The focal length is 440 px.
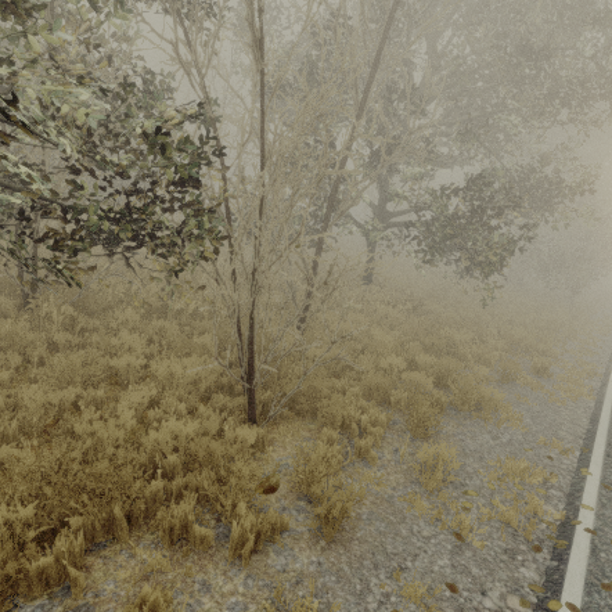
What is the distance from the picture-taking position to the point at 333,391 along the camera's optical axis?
25.4 feet

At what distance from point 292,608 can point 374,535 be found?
1.40 m

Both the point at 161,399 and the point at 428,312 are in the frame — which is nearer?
the point at 161,399

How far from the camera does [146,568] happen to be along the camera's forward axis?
378 cm

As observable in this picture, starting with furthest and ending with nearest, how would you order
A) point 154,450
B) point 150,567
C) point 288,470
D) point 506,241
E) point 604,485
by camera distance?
1. point 506,241
2. point 604,485
3. point 288,470
4. point 154,450
5. point 150,567

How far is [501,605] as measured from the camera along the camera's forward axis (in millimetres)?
4040

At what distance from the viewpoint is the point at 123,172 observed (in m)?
5.55

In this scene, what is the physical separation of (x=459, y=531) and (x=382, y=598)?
1.49m

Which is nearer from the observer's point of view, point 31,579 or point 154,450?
point 31,579

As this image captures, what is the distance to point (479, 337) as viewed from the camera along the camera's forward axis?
13.9 metres

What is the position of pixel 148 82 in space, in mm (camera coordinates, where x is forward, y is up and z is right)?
(8148, 3981, -2754)

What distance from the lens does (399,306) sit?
47.6 ft

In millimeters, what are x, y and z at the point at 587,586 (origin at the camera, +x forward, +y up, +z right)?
(4242, -2826, 2847)

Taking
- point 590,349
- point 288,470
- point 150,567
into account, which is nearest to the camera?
point 150,567

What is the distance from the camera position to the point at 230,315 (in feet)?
21.1

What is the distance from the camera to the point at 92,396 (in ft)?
20.4

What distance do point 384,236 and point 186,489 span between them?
11.2m

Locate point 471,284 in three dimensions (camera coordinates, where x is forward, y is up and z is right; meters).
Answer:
(24.25, 1.20, 9.41)

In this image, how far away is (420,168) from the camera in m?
13.1

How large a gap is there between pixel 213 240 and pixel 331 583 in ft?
15.4

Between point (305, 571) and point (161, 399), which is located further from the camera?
point (161, 399)

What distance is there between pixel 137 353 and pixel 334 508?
4.52 meters

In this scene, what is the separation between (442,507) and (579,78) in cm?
1323
